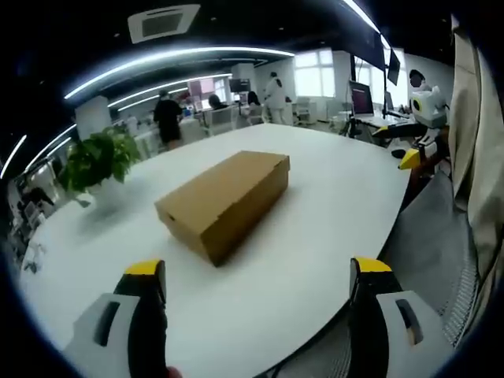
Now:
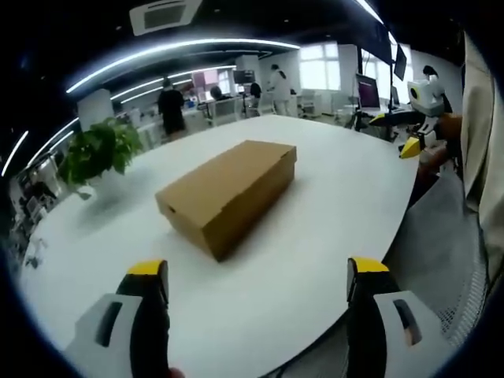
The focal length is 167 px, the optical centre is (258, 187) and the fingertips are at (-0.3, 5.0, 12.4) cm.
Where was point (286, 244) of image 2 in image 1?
[281, 250]
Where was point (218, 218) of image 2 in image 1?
[215, 225]
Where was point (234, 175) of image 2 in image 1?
[229, 184]
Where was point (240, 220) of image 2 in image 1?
[236, 227]
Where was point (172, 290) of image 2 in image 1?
[169, 291]
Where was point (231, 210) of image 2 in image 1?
[228, 218]
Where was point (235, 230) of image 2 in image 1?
[231, 237]
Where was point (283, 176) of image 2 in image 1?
[277, 184]
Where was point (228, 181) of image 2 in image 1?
[224, 191]
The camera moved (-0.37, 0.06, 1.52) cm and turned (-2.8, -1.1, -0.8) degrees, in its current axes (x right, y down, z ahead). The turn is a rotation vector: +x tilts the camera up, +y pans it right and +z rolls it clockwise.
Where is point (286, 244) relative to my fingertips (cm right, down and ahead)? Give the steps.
Same point in image 1: (281, 250)
Lens distortion: small
With the camera's turn undone = (281, 250) rotated by (2.8, 1.1, 0.8) degrees = (283, 241)
Shift in x = 283 - 286 = -3 px, too small to triangulate
Depth ≈ 27.1 cm
Right of the camera ≈ 4.8 cm
Down from the camera ≈ 9.7 cm
From the fingertips = (right, down, depth) - fingertips = (4.8, 9.7, 27.1) - (-0.3, 5.0, 12.4) = (5.1, 4.7, 14.7) cm
If I closed now, would that point be between the fingertips? no
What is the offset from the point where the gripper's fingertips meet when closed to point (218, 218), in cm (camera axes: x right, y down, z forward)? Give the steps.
Same point in image 1: (215, 225)
Lens distortion: small
With the camera's turn undone = (215, 225) rotated by (2.8, 1.1, 0.8) degrees = (218, 216)
Shift in y = 216 - 218 = -2 px, too small to triangulate
Depth ≈ 22.4 cm
Right of the camera = (x - centre x) · depth / focal length = (218 - 258) · 22.4 / 167 = -5.4 cm
Down from the camera = (y - centre y) · depth / focal length = (218 - 187) · 22.4 / 167 = 4.2 cm
From the fingertips = (right, down, depth) - fingertips = (-5.4, 4.2, 22.4) - (-0.3, 5.0, 12.4) = (-5.1, -0.8, 10.0) cm
If I closed now, would that point be between the fingertips? no
